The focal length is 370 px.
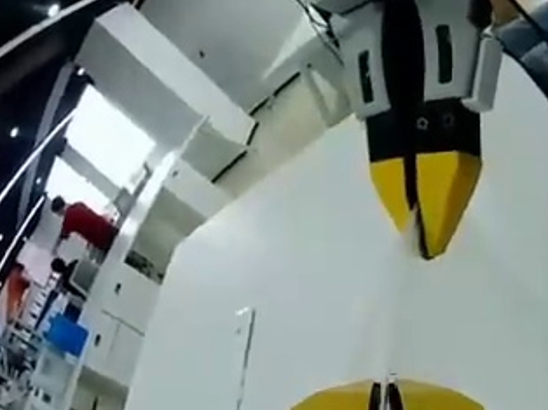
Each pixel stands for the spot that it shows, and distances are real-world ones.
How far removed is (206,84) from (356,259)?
4.662m

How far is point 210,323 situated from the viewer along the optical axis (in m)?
0.781

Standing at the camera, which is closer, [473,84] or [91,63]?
[473,84]

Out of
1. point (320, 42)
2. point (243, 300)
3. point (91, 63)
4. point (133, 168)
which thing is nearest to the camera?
point (243, 300)

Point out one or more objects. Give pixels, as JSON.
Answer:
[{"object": "clear zip bag", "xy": [400, 314]}]

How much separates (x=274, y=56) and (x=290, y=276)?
481.6cm

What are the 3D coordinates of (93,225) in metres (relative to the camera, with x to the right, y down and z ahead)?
(-2.215, 0.234, 4.072)

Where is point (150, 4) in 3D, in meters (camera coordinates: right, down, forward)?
(-2.032, -2.891, 4.731)

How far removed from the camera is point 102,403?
3760 mm

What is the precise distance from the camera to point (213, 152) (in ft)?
15.241

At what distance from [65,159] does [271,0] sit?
4.684m

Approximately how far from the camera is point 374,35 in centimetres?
16.4

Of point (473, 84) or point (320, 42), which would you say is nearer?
point (473, 84)

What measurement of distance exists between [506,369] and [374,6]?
31.0cm

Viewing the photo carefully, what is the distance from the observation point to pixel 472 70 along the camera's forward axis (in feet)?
0.420

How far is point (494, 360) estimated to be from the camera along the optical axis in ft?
0.894

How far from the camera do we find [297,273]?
0.627 meters

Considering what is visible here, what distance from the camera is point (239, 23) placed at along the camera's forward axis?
4708 millimetres
